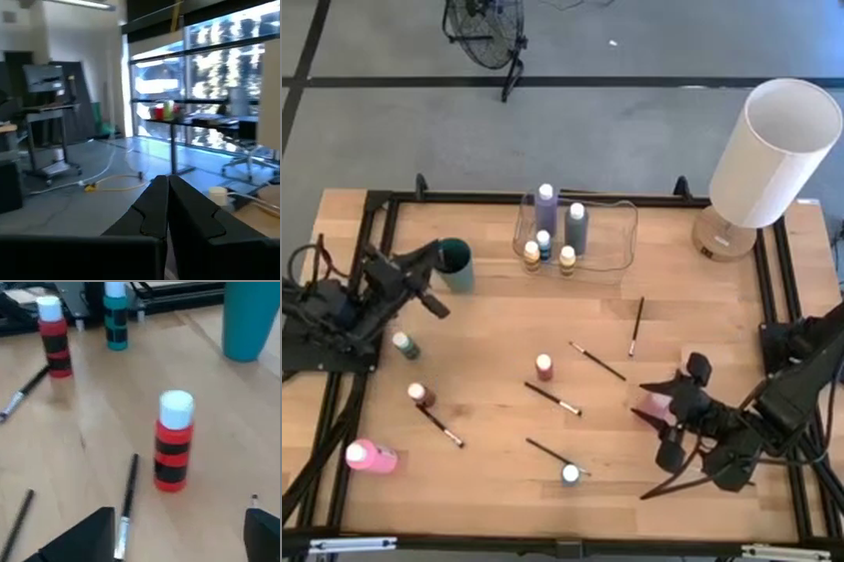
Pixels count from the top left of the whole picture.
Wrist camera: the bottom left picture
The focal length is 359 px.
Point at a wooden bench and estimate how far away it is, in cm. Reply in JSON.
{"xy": [262, 432], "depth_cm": 41.9}
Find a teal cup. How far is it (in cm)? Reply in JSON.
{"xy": [254, 313], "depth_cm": 47.1}
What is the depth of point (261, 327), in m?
0.489
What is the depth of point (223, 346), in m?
0.534
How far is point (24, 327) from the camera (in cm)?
57.1
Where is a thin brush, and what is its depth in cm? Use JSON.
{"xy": [125, 509], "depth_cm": 33.0}
